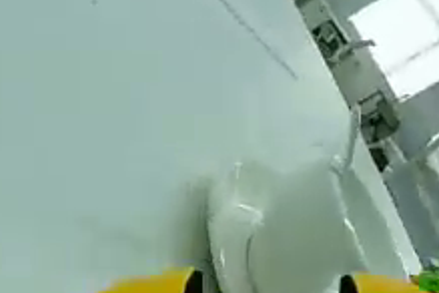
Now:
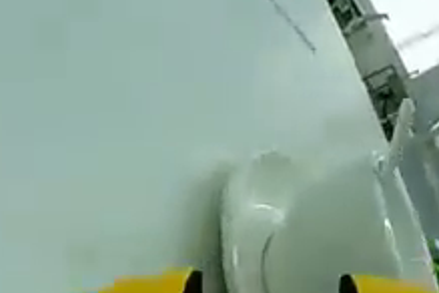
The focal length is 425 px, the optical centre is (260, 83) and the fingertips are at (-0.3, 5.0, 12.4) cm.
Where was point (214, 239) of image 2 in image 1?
[203, 241]
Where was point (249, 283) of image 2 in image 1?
[237, 278]
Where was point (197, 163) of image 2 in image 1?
[183, 175]
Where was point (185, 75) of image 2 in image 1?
[174, 98]
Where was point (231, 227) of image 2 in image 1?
[215, 228]
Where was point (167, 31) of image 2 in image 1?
[158, 61]
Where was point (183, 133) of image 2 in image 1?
[172, 148]
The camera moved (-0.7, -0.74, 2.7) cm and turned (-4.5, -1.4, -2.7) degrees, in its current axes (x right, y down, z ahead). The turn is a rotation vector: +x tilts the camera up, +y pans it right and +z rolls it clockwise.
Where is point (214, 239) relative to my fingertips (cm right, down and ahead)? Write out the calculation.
Match in image 1: (203, 241)
Lens distortion: noticeable, but triangulation still works here
With the camera's turn undone = (203, 241) rotated by (4.5, 1.4, 2.7) degrees = (208, 201)
Disparity in y = 201 - 239 = -38 px
Pixels from centre = 201 - 83 = 118 px
Depth = (focal length · move down - pixels from centre · move ahead) / disparity = (425 · (-0.74) - 118 · 2.7) / (-38) = (-314.5 - 318.6) / (-38) = -633.1 / (-38) = 16.7 cm
Right of the camera ≈ -1.9 cm
Down from the camera ≈ 6.5 cm
Offset = (right, down, depth) - fingertips = (-1.9, 6.5, 16.7) - (-0.3, 5.0, 12.4) = (-1.6, 1.5, 4.3) cm
Between the fingers? no
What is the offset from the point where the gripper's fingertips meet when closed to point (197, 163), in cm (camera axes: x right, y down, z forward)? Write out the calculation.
Match in image 1: (183, 175)
Lens distortion: small
With the camera's turn undone = (183, 175) rotated by (4.5, 1.4, 2.7) degrees = (191, 137)
Disparity in y = 137 - 163 = -26 px
Pixels from centre = 137 - 83 = 54 px
Depth = (focal length · move down - pixels from centre · move ahead) / disparity = (425 · (-0.74) - 54 · 2.7) / (-26) = (-314.5 - 145.8) / (-26) = -460.3 / (-26) = 17.7 cm
Right of the camera = (x - centre x) · depth / focal length = (197 - 260) · 17.7 / 425 = -2.6 cm
Down from the camera = (y - centre y) · depth / focal length = (163 - 83) · 17.7 / 425 = 3.3 cm
Offset = (right, down, depth) - fingertips = (-2.6, 3.3, 17.7) - (-0.3, 5.0, 12.4) = (-2.3, -1.7, 5.3) cm
Between the fingers? no
